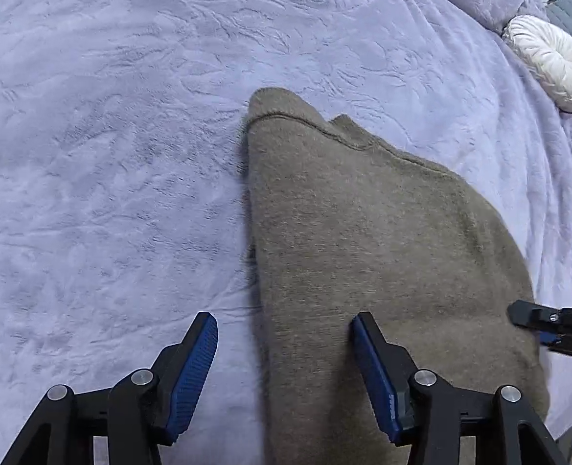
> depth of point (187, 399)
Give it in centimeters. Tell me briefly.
About 7.7cm from the camera.
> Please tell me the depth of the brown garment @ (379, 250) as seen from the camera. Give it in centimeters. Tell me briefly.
Its depth is about 14.7cm.
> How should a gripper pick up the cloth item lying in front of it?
Pinch a fold or edge of the fabric gently and lift it slowly so the sheet underneath isn't caught too.
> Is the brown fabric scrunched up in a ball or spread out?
Spread out
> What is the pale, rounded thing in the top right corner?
A cream-coloured, textured object, partly in view
